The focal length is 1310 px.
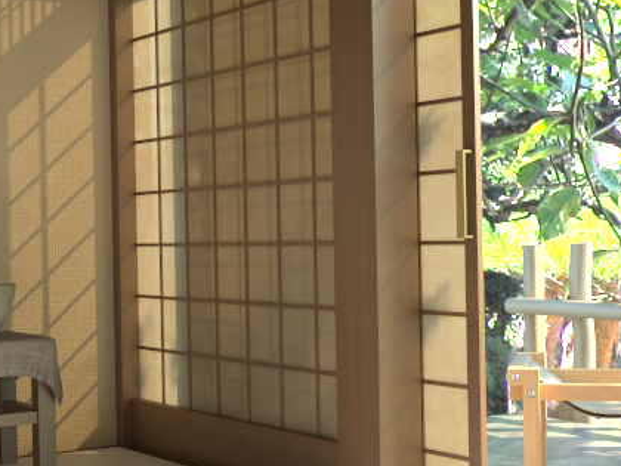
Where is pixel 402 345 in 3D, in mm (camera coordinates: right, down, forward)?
(329, 402, 4714)

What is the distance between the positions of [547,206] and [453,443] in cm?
613

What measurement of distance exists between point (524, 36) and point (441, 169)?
6.19 metres

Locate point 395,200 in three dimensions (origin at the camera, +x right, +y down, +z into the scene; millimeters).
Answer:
(302, -116, 4704)

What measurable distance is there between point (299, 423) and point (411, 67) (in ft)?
4.92

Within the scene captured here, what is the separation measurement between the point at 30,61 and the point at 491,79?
17.5 ft

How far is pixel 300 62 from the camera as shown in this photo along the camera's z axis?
5187 millimetres

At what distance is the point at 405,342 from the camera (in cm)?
472

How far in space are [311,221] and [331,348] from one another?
1.66 feet

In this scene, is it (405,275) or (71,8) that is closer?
(405,275)

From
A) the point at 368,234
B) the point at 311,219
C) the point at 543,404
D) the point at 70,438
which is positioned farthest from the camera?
the point at 70,438

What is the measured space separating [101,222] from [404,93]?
7.11 ft

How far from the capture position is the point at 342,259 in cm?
482

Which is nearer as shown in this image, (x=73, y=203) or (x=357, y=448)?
(x=357, y=448)

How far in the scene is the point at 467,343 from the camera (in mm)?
4554

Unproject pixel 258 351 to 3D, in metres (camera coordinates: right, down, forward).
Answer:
(-0.22, 0.50, 5.49)

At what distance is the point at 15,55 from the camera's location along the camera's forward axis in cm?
611

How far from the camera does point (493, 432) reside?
730cm

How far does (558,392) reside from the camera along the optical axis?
495 cm

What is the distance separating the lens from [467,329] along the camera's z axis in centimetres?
455

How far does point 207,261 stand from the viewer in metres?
5.82

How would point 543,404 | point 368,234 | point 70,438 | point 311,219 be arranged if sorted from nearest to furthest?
point 368,234
point 311,219
point 543,404
point 70,438
